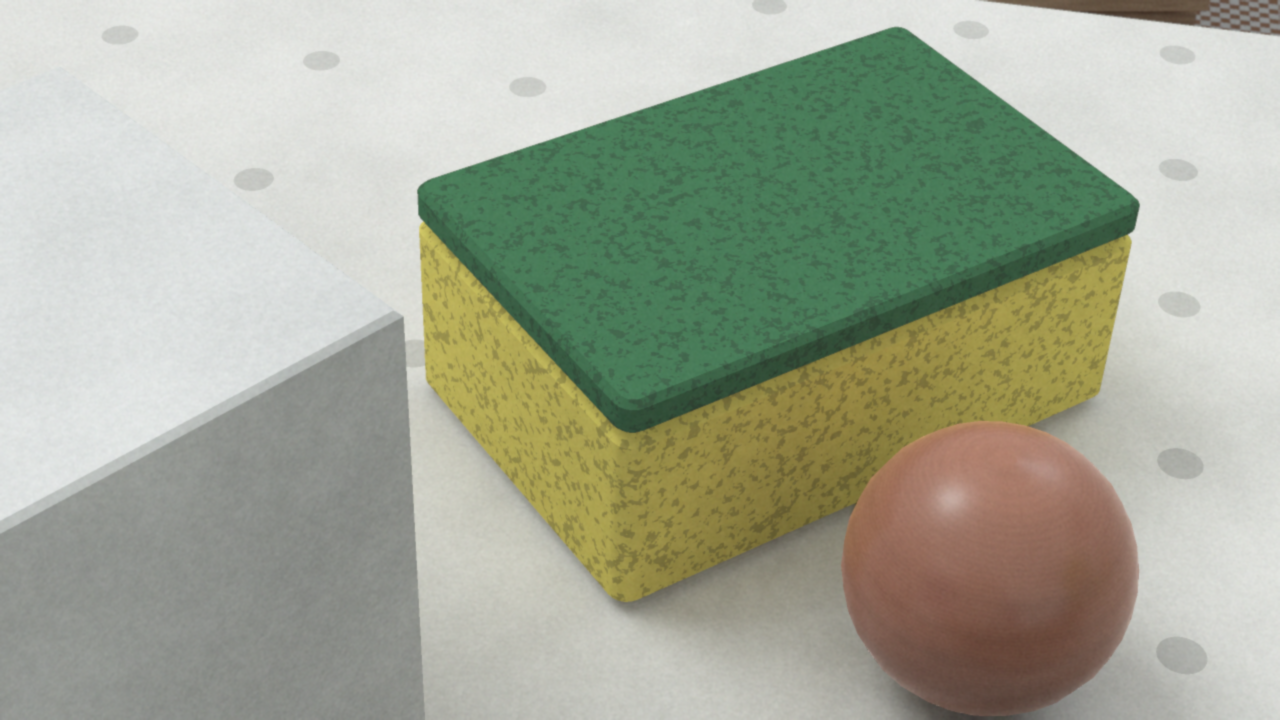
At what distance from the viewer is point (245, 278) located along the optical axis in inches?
9.55

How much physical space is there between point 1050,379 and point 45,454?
0.569 feet

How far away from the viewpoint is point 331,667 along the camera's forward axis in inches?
10.31

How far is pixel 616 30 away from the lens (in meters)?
0.437

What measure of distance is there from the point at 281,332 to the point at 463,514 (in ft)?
0.317

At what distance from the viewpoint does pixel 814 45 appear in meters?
0.434

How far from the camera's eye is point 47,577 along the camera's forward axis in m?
0.219

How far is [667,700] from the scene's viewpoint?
11.82 inches

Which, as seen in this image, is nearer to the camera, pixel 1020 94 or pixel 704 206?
pixel 704 206

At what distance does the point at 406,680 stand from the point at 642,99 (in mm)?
172

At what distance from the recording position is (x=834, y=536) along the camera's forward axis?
0.326m

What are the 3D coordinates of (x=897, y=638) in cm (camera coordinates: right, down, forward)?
(3.4, 3.6, 28.2)

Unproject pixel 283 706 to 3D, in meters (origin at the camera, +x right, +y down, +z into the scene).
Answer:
(-0.043, 0.041, 0.259)

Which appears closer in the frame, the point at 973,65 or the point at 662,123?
the point at 662,123

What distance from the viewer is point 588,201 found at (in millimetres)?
323

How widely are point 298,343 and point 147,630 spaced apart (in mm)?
35

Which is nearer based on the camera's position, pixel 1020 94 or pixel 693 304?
pixel 693 304
